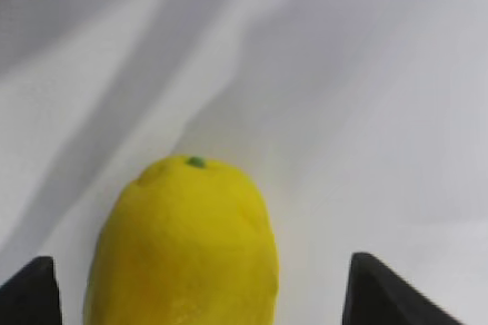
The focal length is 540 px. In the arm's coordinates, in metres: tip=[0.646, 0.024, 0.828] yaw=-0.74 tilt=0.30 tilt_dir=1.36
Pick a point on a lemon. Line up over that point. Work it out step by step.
Lemon: at (179, 287)
Going straight down, the gripper lands at: (203, 279)
Gap right in the image ≈ -0.006 m
Gap up in the image ≈ -0.003 m
Image right, in the arm's axes = (cos(yaw), sin(yaw)) = (cos(-0.74), sin(-0.74)) = (0.738, -0.674)
Image up, in the arm's axes = (-sin(yaw), cos(yaw)) = (0.674, 0.738)
Move = gap right × image right + gap up × image up = -0.006 × (0.738, -0.674) + (-0.003) × (0.674, 0.738) = (-0.006, 0.002) m
Goal = tip + move = (0.646, 0.024) + (-0.006, 0.002) = (0.640, 0.026) m
Distance to move = √((-0.006)² + 0.002²) = 0.006 m
Lined up already (within 0.02 m)? 0.006 < 0.02, so yes
